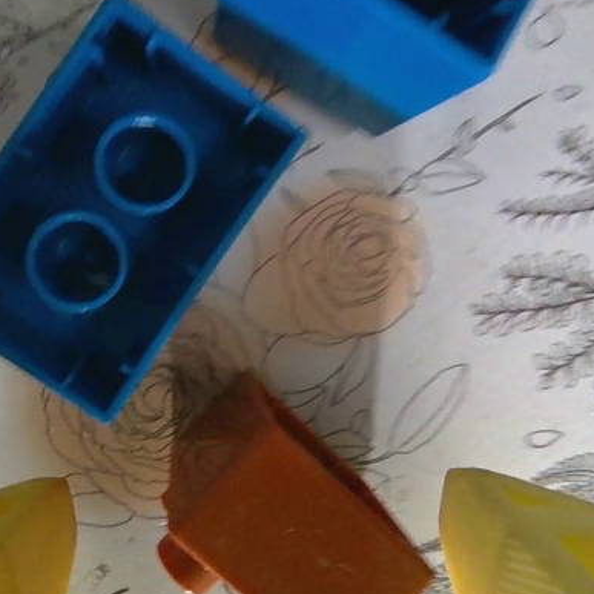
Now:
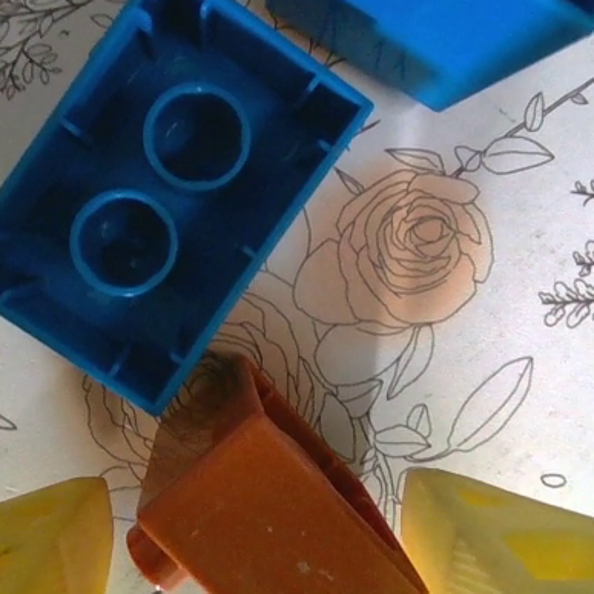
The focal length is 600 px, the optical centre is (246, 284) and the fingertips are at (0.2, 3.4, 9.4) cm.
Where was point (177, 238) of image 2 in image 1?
[127, 257]
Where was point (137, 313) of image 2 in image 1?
[92, 327]
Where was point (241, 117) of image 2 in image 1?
[186, 145]
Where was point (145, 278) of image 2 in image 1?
[98, 294]
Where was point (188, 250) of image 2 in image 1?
[138, 268]
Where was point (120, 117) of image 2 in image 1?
[74, 143]
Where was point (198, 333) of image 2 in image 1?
[148, 345]
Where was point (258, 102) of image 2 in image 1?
[203, 130]
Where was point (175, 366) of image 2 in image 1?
[125, 376]
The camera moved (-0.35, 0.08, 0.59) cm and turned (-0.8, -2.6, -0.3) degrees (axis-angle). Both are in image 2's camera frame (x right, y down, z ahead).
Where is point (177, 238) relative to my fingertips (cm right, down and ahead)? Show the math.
Match in image 1: (127, 257)
Lens distortion: small
Without the rotation = (127, 257) rotated by (0.8, 2.6, 0.3) degrees = (155, 248)
Disparity in x = 155 - 177 = -22 px
Pixels from centre = 155 - 246 = -91 px
Depth = (focal length × move right - pixels from centre × move ahead) / disparity = (600 × (-0.35) - (-91) × 0.59) / (-22) = (-210 - (-53.69)) / (-22) = -156.31 / (-22) = 7.1 cm
Right of the camera = (x - centre x) × depth / focal length = (177 - 246) × 7.1 / 600 = -0.8 cm
Down from the camera = (y - centre y) × depth / focal length = (238 - 284) × 7.1 / 600 = -0.5 cm
From the fingertips = (right, down, depth) - fingertips = (-0.8, -0.5, 7.1) - (0.2, 3.4, 9.4) = (-1.0, -3.9, -2.3) cm
Between the fingers? no
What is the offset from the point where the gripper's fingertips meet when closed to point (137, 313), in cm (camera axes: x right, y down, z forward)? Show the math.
Match in image 1: (92, 327)
Lens distortion: small
Without the rotation = (92, 327) rotated by (0.8, 2.6, 0.3) degrees = (121, 317)
Disparity in x = 121 - 137 = -16 px
Pixels from centre = 121 - 246 = -125 px
Depth = (focal length × move right - pixels from centre × move ahead) / disparity = (600 × (-0.35) - (-125) × 0.59) / (-16) = (-210 - (-73.75)) / (-16) = -136.25 / (-16) = 8.5 cm
Right of the camera = (x - centre x) × depth / focal length = (137 - 246) × 8.5 / 600 = -1.5 cm
Down from the camera = (y - centre y) × depth / focal length = (313 - 284) × 8.5 / 600 = 0.4 cm
From the fingertips = (right, down, depth) - fingertips = (-1.5, 0.4, 8.5) - (0.2, 3.4, 9.4) = (-1.7, -3.0, -0.9) cm
Between the fingers? no
